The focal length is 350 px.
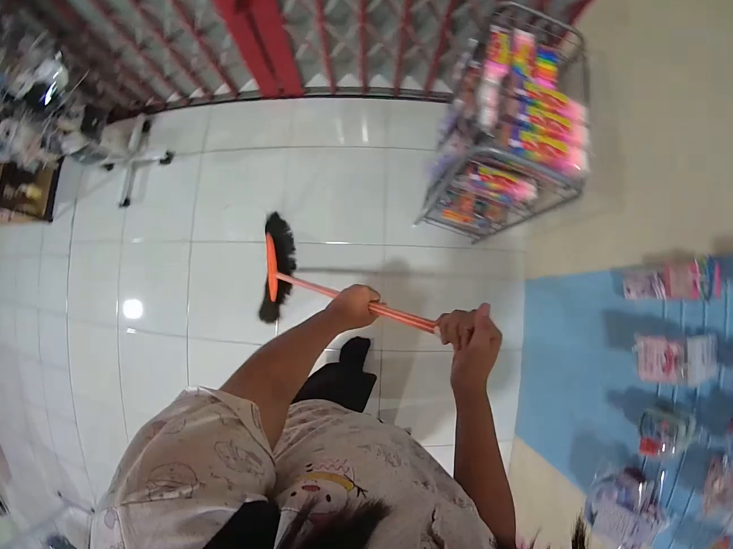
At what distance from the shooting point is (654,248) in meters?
0.664

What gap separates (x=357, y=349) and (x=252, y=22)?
1.221 meters

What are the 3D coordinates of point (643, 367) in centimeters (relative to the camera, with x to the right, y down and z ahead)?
(52.0, 17.6, 48.3)

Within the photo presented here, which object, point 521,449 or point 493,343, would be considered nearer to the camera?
point 493,343

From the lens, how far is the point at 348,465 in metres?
0.233

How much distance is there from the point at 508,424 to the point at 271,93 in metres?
1.726

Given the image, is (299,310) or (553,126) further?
(299,310)

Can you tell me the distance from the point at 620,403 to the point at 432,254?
84.1cm

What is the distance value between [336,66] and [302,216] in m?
0.625

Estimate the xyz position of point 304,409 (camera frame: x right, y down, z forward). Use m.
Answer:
(-0.102, 0.226, 0.543)

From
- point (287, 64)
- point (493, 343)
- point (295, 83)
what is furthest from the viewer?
point (295, 83)

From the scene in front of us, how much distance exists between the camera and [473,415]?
390mm

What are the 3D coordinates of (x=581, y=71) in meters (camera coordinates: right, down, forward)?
(0.535, -0.500, 0.630)

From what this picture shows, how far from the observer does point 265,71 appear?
3.760 feet

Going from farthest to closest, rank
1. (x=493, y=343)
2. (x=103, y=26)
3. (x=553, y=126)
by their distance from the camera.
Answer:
(x=103, y=26)
(x=553, y=126)
(x=493, y=343)

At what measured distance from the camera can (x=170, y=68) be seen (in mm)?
1062

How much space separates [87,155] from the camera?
0.863 meters

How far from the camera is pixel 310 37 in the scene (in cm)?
99.7

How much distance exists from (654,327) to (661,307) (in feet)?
0.172

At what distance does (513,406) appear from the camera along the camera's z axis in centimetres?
128.8

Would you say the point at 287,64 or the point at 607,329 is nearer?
the point at 607,329

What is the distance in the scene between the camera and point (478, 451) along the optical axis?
376 millimetres

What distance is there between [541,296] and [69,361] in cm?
218.6
